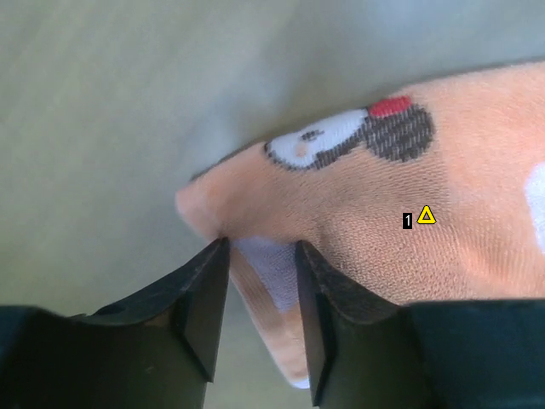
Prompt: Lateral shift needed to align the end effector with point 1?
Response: right: 6.9 centimetres

